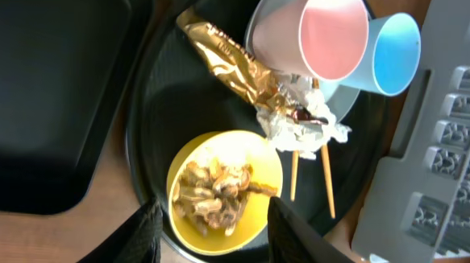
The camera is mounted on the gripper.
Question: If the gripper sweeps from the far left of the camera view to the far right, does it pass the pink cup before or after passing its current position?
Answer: after

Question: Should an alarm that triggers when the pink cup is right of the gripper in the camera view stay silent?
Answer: no

